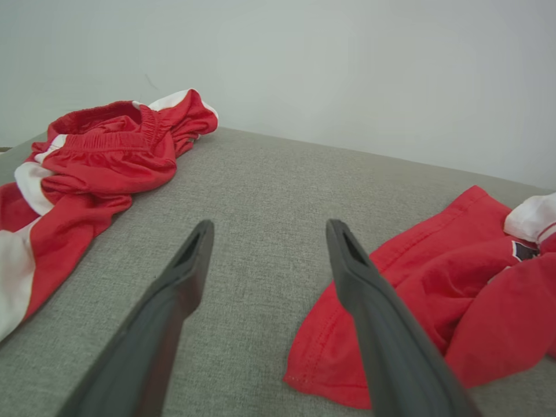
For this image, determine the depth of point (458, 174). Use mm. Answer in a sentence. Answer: Relative to the camera, point (458, 174) sits at a depth of 432 mm.
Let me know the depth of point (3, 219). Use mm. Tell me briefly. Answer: The distance from the camera to point (3, 219) is 181 mm.
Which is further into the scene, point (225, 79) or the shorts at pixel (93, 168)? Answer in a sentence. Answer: Between point (225, 79) and the shorts at pixel (93, 168), the one lying at greater depth is point (225, 79).
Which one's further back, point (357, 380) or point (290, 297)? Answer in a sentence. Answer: In terms of distance to the camera, between point (357, 380) and point (290, 297) the larger belongs to point (290, 297).
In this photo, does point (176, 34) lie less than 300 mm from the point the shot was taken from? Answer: No.
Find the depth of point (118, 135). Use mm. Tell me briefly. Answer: The distance from the camera to point (118, 135) is 230 mm.
